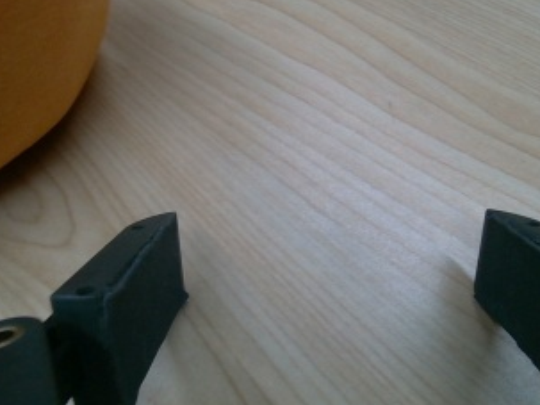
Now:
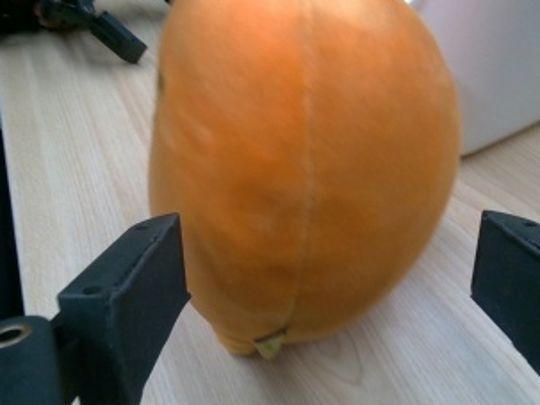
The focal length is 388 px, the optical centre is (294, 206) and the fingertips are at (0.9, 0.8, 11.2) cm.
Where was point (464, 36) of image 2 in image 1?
out of view
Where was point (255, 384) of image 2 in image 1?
out of view
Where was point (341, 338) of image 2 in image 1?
[44, 192]
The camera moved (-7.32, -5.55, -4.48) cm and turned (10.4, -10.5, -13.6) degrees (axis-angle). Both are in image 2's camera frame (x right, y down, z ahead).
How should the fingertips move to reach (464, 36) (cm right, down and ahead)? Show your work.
In image 1: out of view, so can't triangulate
Depth by eye ≈ 19.0 cm
Right of the camera = (x − centre x) × depth / focal length = (464 − 294) × 19.0 / 388 = 8.3 cm
Down from the camera = (y − centre y) × depth / focal length = (36 − 206) × 19.0 / 388 = -8.3 cm
From the fingertips = (right, down, depth) − fingertips = (8.3, -8.3, 19.0) − (0.9, 0.8, 11.2) = (7.4, -9.1, 7.8) cm
If I closed now, would that point be between the fingertips? no
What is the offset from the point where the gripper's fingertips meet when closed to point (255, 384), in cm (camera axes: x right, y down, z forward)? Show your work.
In image 1: out of view, so can't triangulate
Depth by eye ≈ 16.0 cm
Right of the camera = (x − centre x) × depth / focal length = (255 − 294) × 16.0 / 388 = -1.6 cm
Down from the camera = (y − centre y) × depth / focal length = (384 − 206) × 16.0 / 388 = 7.3 cm
From the fingertips = (right, down, depth) − fingertips = (-1.6, 7.3, 16.0) − (0.9, 0.8, 11.2) = (-2.5, 6.5, 4.8) cm
If I closed now, would that point be between the fingertips? no
